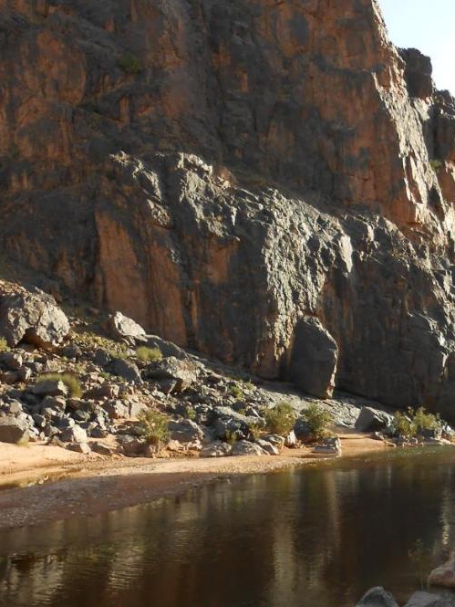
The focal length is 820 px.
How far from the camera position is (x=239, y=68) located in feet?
213

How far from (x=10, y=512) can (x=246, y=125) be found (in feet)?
146

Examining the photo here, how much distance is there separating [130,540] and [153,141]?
41346mm

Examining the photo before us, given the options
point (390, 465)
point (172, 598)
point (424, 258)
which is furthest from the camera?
point (424, 258)

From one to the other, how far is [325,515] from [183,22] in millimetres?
47744

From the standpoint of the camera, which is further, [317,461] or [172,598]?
[317,461]

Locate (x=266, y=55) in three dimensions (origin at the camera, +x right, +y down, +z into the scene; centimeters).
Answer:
(321, -2013, 6624)

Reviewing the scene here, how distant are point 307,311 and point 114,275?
13.4 meters

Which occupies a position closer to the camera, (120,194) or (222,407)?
(222,407)

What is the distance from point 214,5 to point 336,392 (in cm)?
3265

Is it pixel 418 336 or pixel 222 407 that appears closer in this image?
pixel 222 407

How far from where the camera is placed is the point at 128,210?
54508mm

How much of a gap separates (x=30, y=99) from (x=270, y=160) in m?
18.1

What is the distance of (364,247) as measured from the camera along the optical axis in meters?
61.2

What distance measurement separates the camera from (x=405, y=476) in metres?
34.6

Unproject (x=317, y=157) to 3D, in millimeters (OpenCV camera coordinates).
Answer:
(7173, -11575, 64465)

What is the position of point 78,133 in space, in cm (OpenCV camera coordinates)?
(-1017, -1172, 5768)

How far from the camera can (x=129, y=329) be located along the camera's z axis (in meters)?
49.9

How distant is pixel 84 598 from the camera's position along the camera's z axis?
16.5m

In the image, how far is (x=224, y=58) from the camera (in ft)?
213

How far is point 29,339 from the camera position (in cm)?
4412

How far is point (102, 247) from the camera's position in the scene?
54190 millimetres

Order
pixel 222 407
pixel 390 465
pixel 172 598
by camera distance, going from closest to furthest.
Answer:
pixel 172 598 → pixel 390 465 → pixel 222 407
